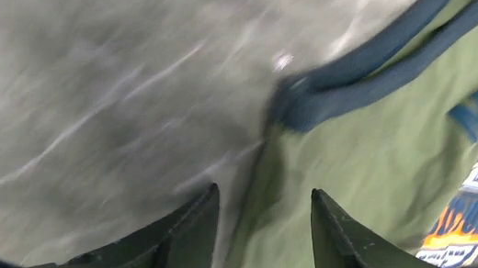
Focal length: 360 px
> Along the approach direction, how far must the gripper still advance to reach the navy strap?
The approach-axis offset between the TCP and the navy strap is 3.9 cm.
> How far left or right of the fingertips is the navy strap?
Lining my fingers up with the navy strap takes a sideways move of 2.9 cm right.
